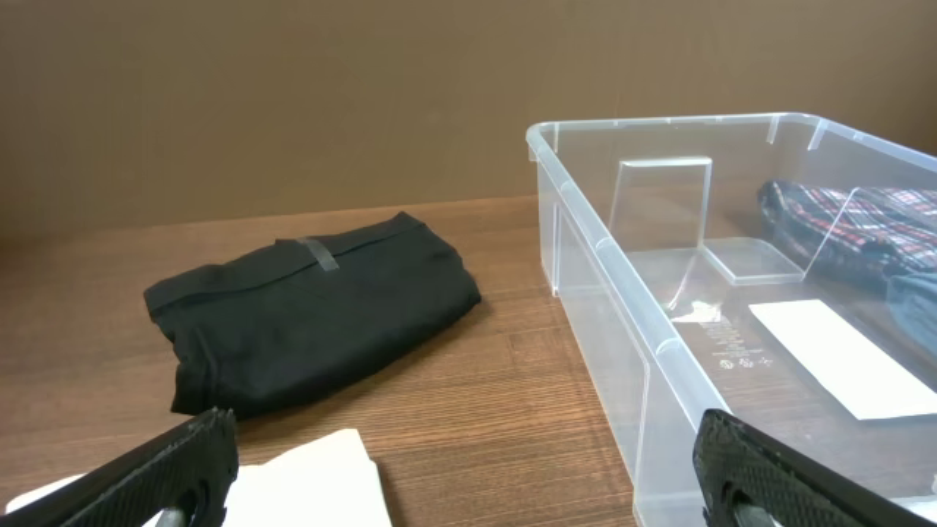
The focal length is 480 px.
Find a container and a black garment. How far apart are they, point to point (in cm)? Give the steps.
Container: at (707, 218), depth ≈ 49.1 cm
Black garment: at (284, 328), depth ≈ 34.2 cm
Gap across the image ≈ 39.1 cm
Depth gap = 49.1 - 34.2 = 14.9 cm
Total distance = sqrt(gap across the image^2 + depth gap^2) = sqrt(39.1^2 + 14.9^2) = 41.8 cm
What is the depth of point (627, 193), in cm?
48.0
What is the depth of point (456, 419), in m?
0.32
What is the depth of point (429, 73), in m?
0.54
